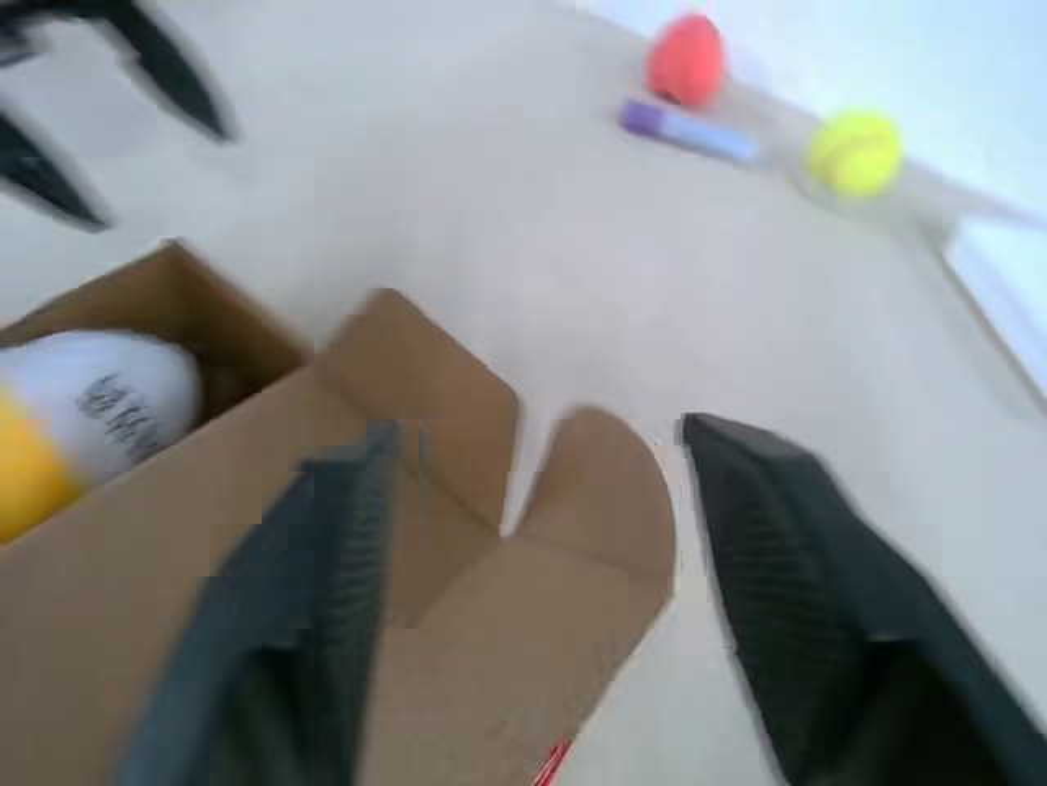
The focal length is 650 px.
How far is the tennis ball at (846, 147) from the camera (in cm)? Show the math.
Real size ≈ 6.6 cm
Opposite edges: (817, 133), (896, 173)
Size in pixels = √((896 - 817)² + (173 - 133)²) = 89 px
Depth = focal length · real size / size in pixels = 650 · 6.6 / 89 = 48.2 cm
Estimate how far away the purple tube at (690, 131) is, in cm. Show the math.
Real size ≈ 11.6 cm
Opposite edges: (620, 112), (761, 152)
Size in pixels = √((761 - 620)² + (152 - 112)²) = 147 px
Depth = focal length · real size / size in pixels = 650 · 11.6 / 147 = 51.3 cm
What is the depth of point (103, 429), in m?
0.18
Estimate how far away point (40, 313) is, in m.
0.21
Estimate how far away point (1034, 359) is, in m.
0.40
